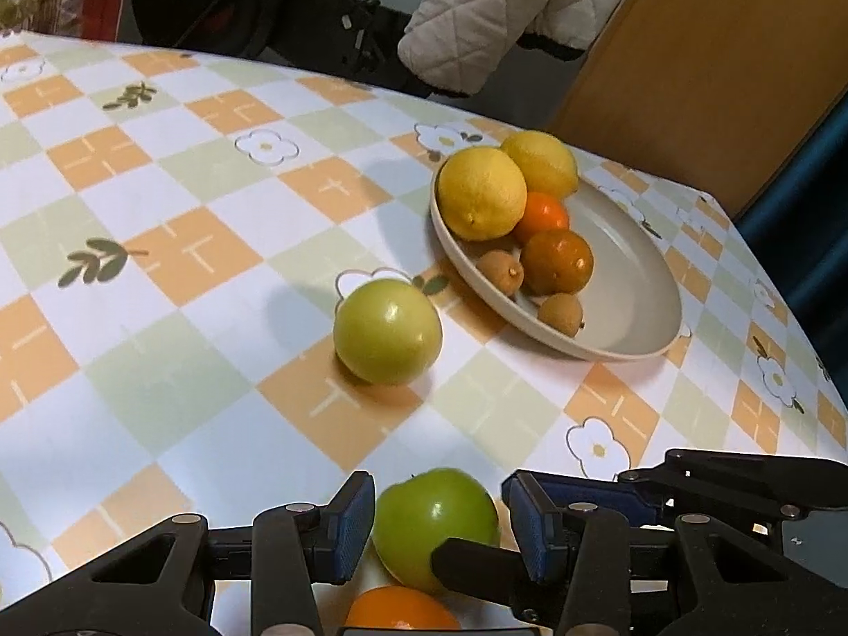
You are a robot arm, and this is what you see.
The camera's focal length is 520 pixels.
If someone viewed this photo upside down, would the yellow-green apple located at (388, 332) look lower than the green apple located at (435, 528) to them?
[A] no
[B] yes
[B]

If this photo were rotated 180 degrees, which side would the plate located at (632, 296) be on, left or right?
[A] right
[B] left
[B]

